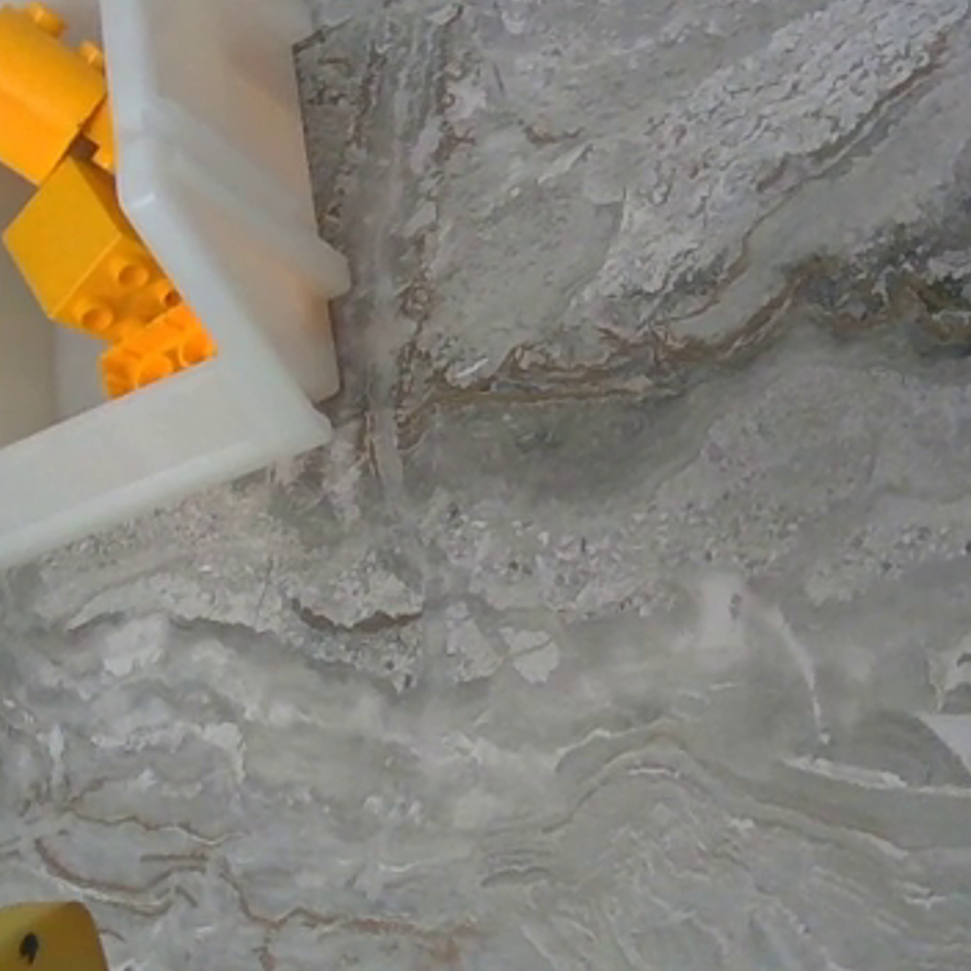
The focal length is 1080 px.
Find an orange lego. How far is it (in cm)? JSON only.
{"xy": [23, 95], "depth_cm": 29.3}
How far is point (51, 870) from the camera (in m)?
0.295
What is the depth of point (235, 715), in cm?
28.3
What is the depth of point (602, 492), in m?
0.255
